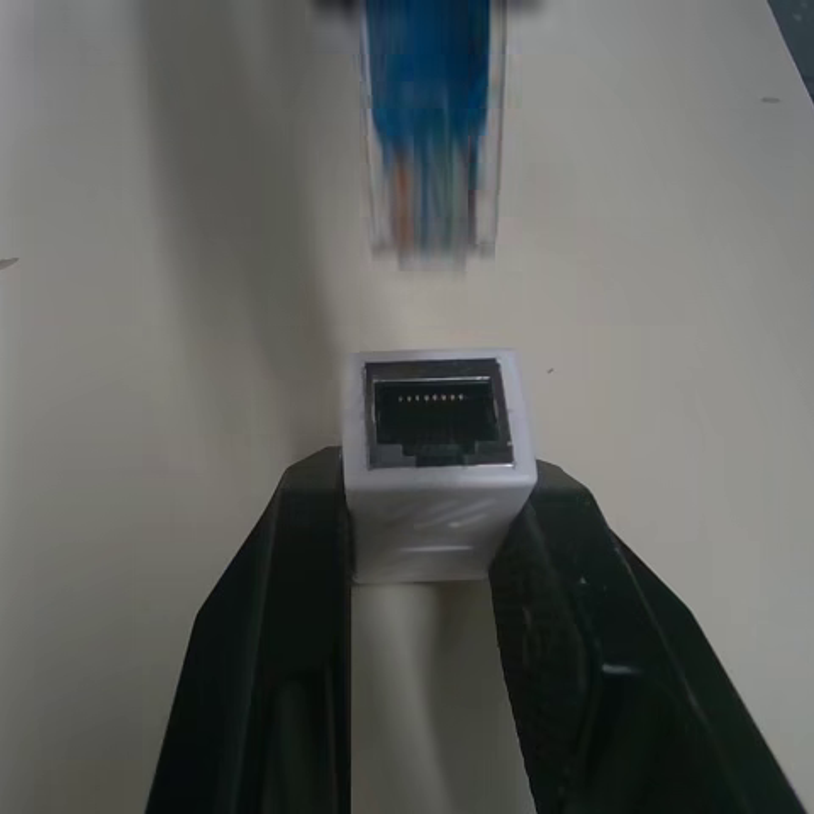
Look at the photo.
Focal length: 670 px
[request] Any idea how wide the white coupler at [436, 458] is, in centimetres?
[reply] 2.1 centimetres.
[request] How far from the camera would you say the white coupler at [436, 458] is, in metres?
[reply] 0.075 metres.
